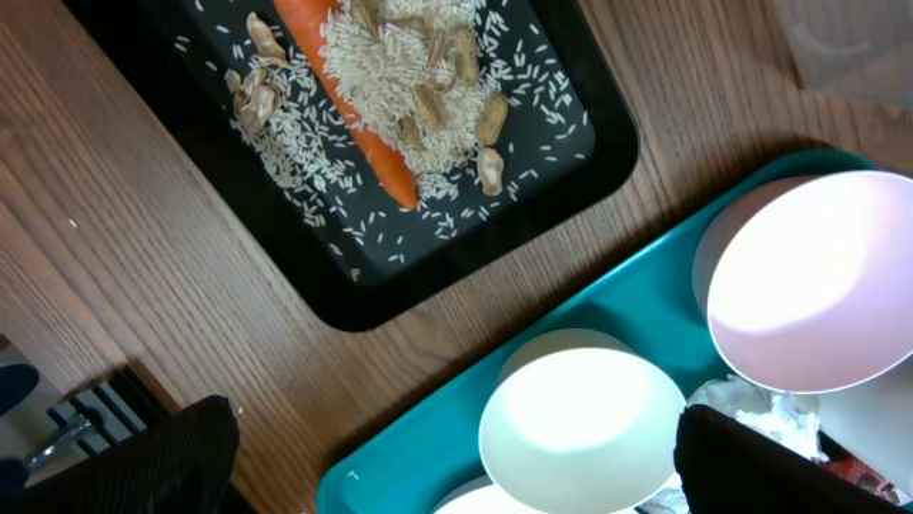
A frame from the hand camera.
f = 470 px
Which direction, right or left, do you sweep the carrot located at (305, 26) to get it closer to the gripper, as the camera sees it? Answer: right
After a vertical flip (top swapped with bottom), which half of the image would the carrot located at (305, 26) be in, left or right? Answer: left
